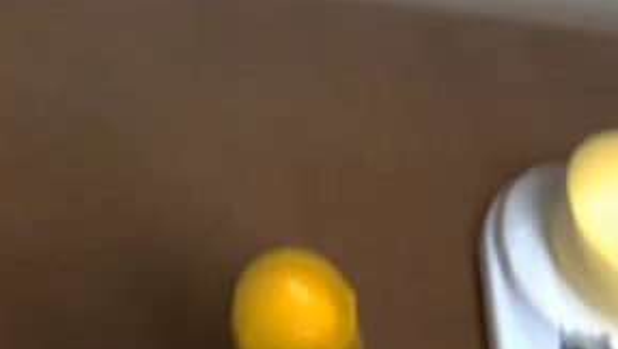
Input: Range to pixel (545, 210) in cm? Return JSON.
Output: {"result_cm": 44}
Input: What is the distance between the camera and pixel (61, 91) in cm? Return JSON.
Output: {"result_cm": 48}
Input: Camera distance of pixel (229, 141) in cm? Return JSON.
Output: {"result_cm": 48}
